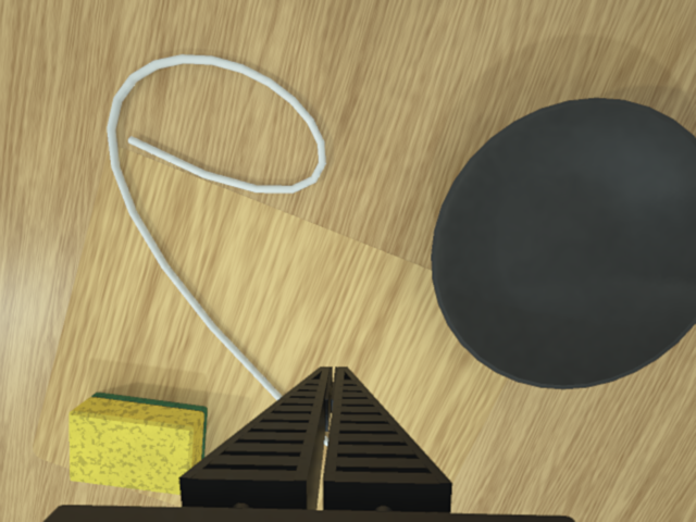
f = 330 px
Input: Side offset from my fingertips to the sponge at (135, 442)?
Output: 14.6 centimeters to the left
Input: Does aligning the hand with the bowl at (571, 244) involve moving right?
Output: yes
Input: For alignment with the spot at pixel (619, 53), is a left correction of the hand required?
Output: no
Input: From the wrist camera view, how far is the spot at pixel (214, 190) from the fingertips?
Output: 15.4 centimeters
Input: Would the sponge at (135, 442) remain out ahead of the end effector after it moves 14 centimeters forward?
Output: no
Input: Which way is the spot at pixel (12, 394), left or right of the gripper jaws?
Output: left
